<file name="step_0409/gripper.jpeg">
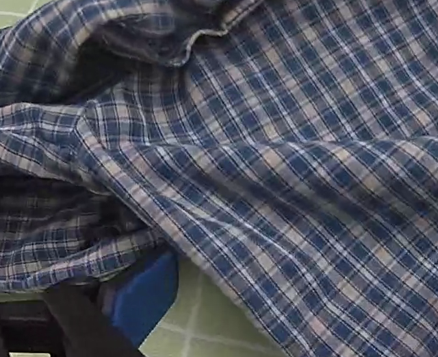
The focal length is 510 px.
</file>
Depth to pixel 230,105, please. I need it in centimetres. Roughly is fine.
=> 18
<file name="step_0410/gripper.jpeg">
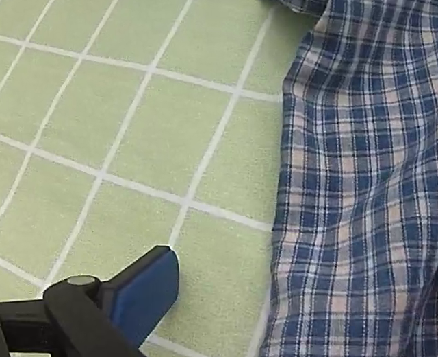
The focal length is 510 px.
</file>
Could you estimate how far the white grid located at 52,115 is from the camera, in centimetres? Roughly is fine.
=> 21
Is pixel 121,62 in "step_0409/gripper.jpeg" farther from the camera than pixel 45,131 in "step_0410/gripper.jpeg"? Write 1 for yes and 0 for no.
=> 0
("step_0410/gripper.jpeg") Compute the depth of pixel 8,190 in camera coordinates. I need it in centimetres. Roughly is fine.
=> 20
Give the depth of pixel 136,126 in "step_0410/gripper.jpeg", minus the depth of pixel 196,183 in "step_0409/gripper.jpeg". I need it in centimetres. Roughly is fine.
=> 4
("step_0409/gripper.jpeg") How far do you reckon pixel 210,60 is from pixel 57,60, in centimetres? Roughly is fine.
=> 5
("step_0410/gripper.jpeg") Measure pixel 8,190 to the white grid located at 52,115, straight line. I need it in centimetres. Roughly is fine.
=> 4
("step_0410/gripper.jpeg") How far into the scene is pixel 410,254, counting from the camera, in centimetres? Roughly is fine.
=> 14
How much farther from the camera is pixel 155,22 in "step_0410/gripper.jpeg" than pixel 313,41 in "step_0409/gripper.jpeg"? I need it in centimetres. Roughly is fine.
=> 3
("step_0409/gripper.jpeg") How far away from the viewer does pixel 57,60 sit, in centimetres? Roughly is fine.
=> 17
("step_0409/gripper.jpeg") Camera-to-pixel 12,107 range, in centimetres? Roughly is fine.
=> 17
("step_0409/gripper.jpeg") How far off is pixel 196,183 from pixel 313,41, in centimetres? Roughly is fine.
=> 7
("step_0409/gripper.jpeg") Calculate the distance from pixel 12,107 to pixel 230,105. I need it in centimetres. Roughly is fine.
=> 8
